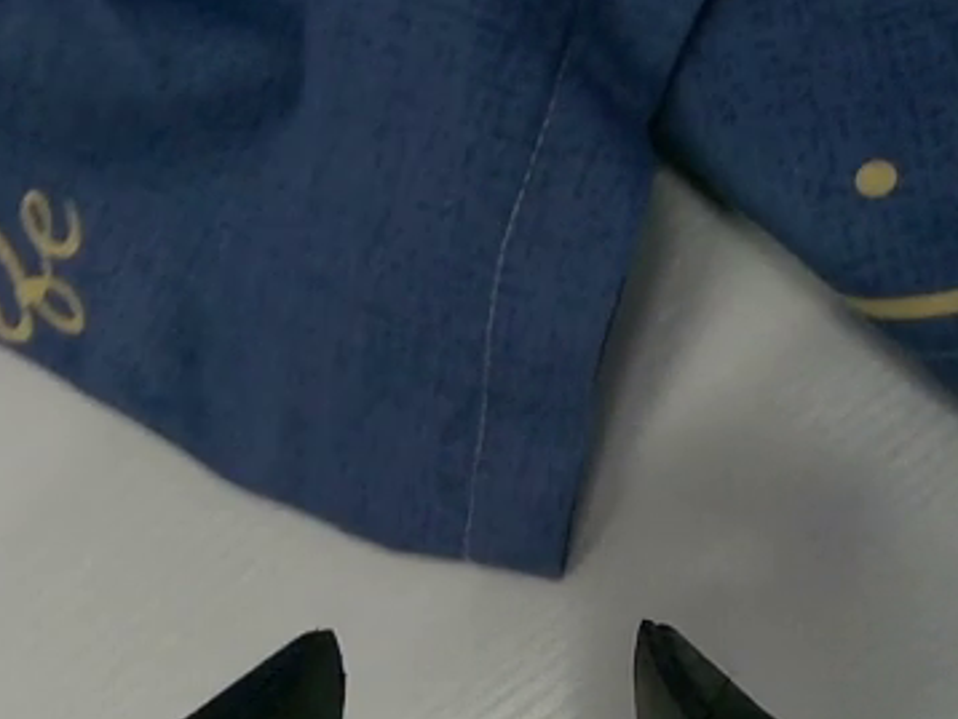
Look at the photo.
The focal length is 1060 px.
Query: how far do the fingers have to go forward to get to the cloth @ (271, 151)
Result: About 11.7 centimetres
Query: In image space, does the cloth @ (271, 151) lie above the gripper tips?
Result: Yes
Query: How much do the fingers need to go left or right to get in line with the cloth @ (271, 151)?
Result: Left by 4.6 centimetres
